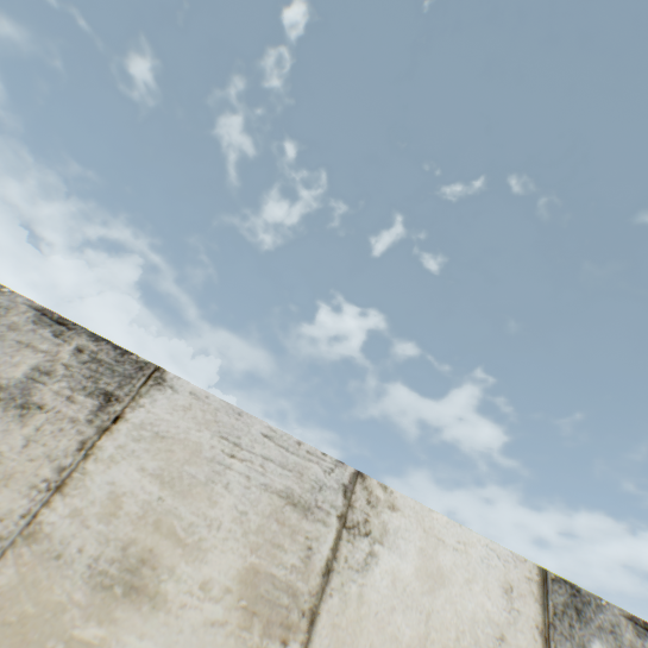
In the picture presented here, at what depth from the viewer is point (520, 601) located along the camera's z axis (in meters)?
2.00

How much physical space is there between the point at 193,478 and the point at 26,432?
72cm

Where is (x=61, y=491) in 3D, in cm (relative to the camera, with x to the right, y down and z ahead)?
(-107, 69, 162)

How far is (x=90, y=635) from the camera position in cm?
142

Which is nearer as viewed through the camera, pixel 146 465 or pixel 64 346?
pixel 146 465

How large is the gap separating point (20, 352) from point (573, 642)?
124 inches

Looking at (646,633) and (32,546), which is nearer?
(32,546)

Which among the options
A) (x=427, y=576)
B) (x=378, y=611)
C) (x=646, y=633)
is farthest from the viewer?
(x=646, y=633)

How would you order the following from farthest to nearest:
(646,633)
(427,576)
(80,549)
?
(646,633) > (427,576) > (80,549)

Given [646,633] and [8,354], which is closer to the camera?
[8,354]

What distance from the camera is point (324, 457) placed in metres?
2.07

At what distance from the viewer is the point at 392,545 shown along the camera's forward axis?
1.94 m

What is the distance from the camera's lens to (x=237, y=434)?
6.50 feet

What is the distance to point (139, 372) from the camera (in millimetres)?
1989

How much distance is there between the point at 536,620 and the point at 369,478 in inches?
44.7

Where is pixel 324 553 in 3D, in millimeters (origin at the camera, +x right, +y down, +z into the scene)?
(6, 1090, 1812)

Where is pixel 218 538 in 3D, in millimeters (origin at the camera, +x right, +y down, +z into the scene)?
(-459, 946, 1708)

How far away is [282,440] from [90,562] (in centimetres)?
91

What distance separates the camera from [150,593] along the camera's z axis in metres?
1.53

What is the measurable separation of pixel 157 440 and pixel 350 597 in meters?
1.15

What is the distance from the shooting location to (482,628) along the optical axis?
1.86 metres

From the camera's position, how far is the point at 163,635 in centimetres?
148

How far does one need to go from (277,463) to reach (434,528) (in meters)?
0.94
